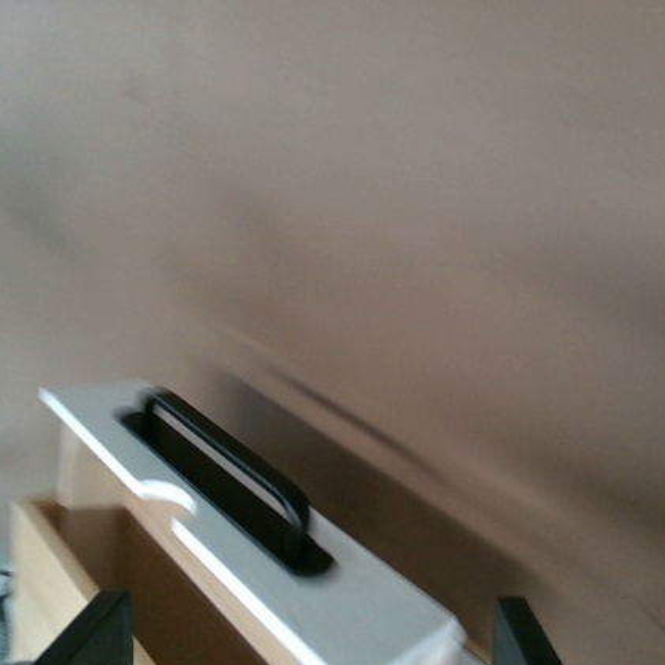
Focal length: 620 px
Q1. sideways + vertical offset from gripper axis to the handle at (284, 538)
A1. left 2.7 cm; down 4.5 cm

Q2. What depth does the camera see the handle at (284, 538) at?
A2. 33.6 cm

